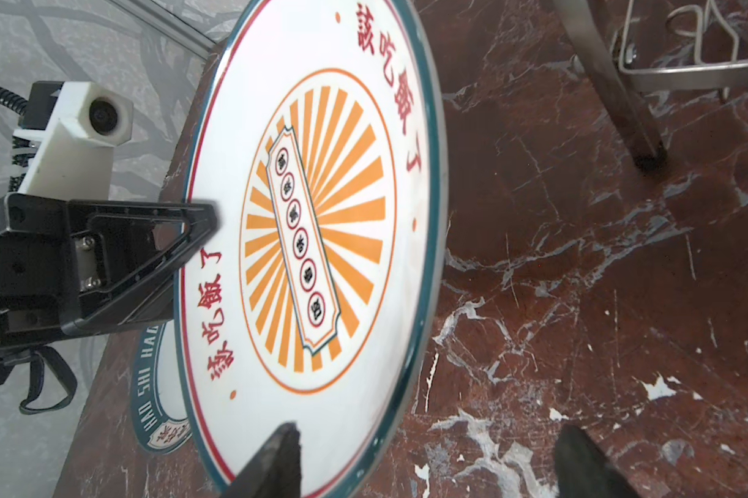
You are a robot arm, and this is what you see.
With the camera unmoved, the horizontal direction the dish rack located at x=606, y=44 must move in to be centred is left.
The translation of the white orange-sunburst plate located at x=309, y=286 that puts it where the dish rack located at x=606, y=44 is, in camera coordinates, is 11.3 centimeters right, 8.6 centimeters up and 1.2 centimeters back.
